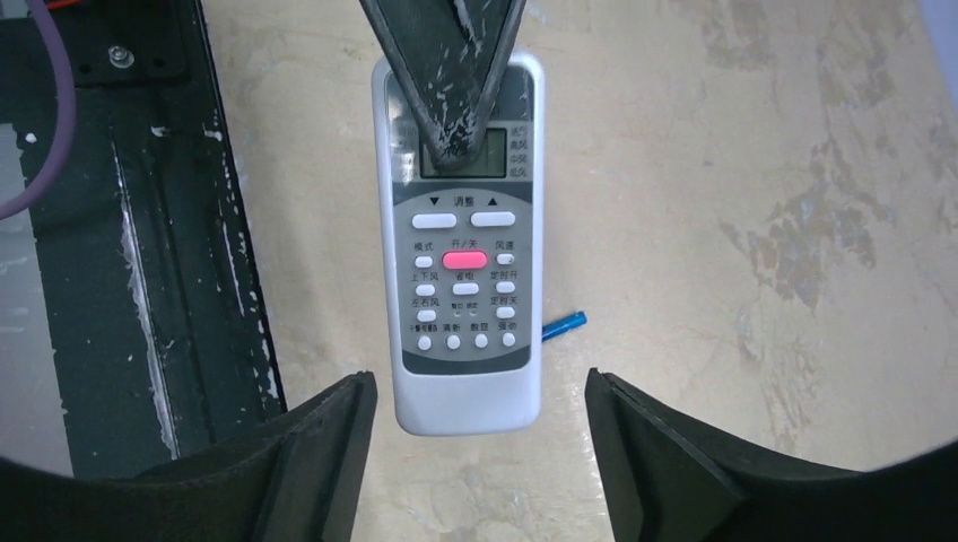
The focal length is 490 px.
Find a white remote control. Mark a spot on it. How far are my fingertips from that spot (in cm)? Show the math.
Where the fingertips would meet: pixel (482, 364), depth: about 14.8 cm
White remote control: pixel (463, 213), depth: about 16.0 cm
Ahead = object depth - fingertip depth = 16.0 - 14.8 = 1.2 cm
Right of the fingertips: about -0.6 cm
Down from the fingertips: about -4.7 cm
Straight-line distance = sqrt(ahead^2 + right^2 + down^2) = sqrt(1.2^2 + (-0.6)^2 + (-4.7)^2) = 4.9 cm
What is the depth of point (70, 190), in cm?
29.1
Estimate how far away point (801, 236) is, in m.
0.439
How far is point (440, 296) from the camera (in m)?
0.167
